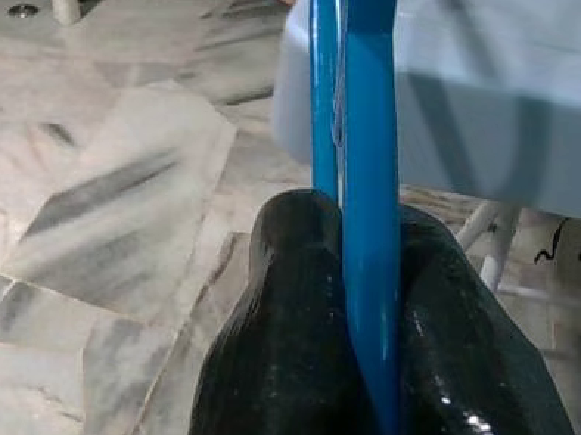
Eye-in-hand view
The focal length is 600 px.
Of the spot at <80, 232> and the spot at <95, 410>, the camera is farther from the spot at <80, 232>.
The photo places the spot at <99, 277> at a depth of 104.3 cm.
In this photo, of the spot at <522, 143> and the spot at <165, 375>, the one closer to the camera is the spot at <522, 143>.
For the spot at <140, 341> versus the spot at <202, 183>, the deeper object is the spot at <202, 183>.
